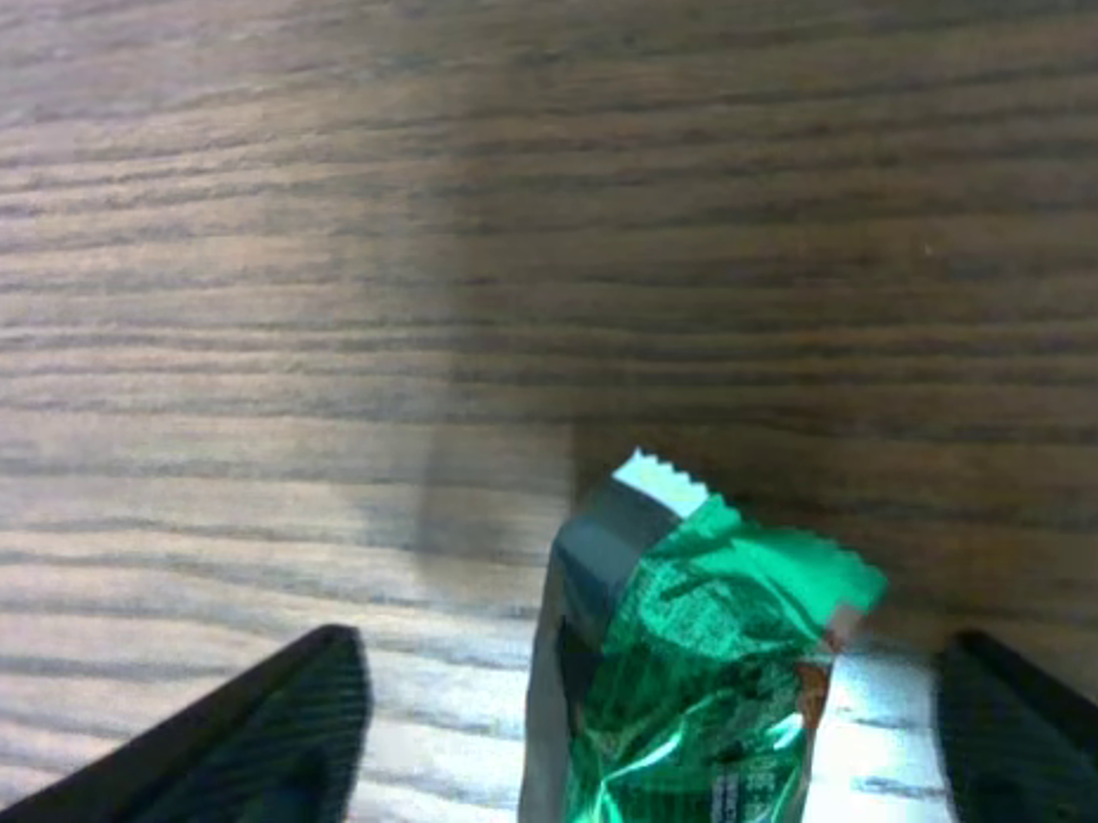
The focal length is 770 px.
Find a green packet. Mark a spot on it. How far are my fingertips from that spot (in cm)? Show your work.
Where the fingertips would meet: pixel (639, 670), depth ~ 9.5 cm
Green packet: pixel (706, 606), depth ~ 7.9 cm
Forward = object depth - fingertip depth = 7.9 - 9.5 = -1.6 cm
Right of the fingertips ~ 0.7 cm
Down from the fingertips ~ -1.2 cm
Total distance = sqrt(forward**2 + right**2 + down**2) = sqrt((-1.6)**2 + 0.7**2 + (-1.2)**2) = 2.1 cm
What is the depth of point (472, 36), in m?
0.095
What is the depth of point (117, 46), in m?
0.107
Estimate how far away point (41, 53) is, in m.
0.110
